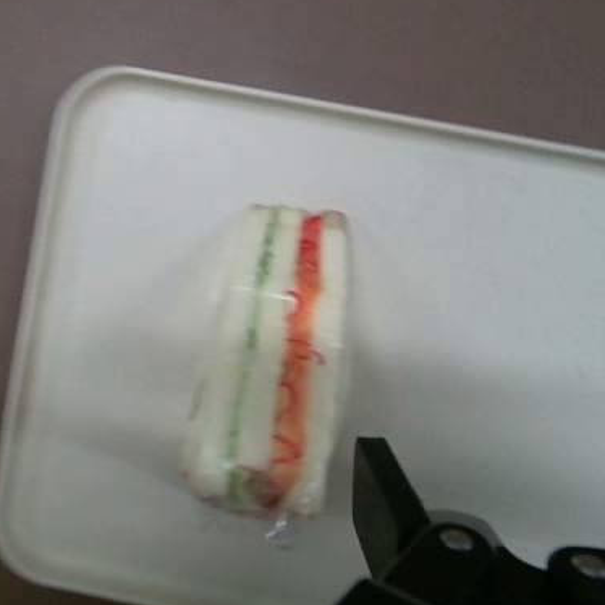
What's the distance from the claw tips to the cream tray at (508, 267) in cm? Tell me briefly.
About 21.6 centimetres from the cream tray at (508, 267).
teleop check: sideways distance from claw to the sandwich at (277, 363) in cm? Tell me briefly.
About 3.5 centimetres right.
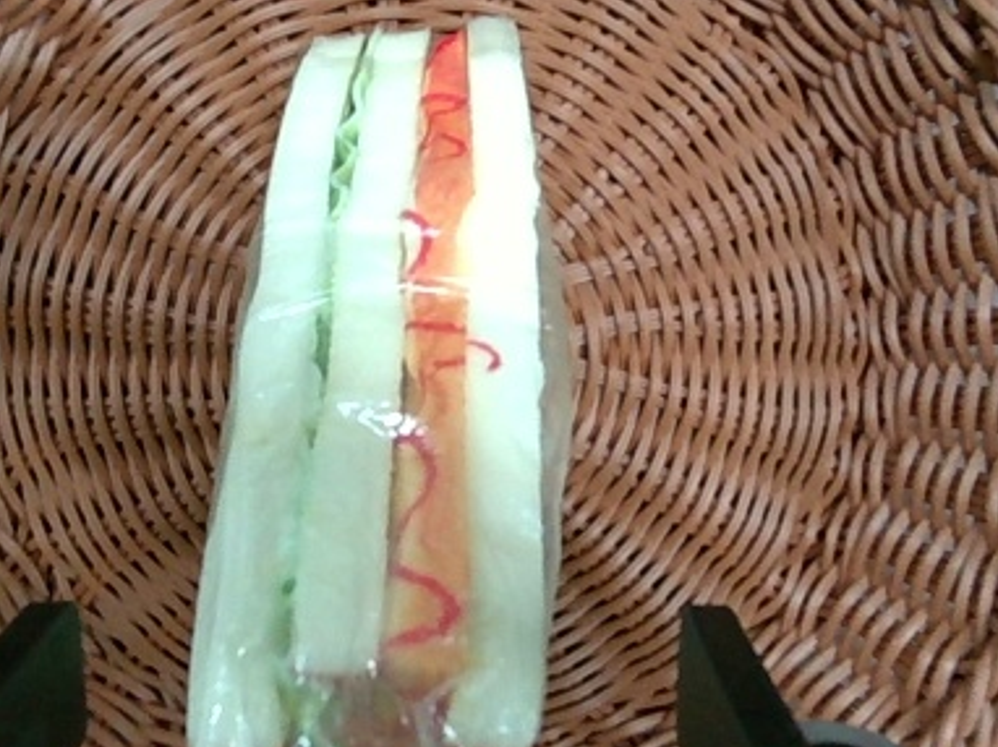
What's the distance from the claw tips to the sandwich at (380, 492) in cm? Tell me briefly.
About 2.8 centimetres from the sandwich at (380, 492).
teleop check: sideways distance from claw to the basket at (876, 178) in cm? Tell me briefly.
About 11.0 centimetres right.
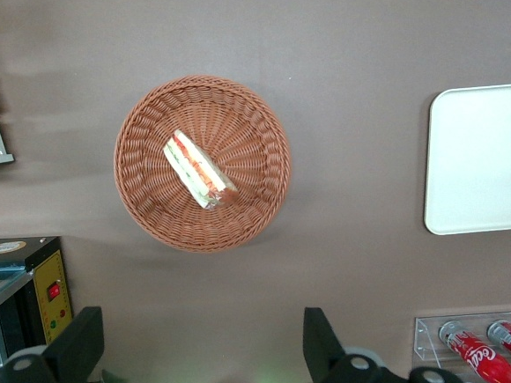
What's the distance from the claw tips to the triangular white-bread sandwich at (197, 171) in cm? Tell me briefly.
About 37.5 centimetres from the triangular white-bread sandwich at (197, 171).
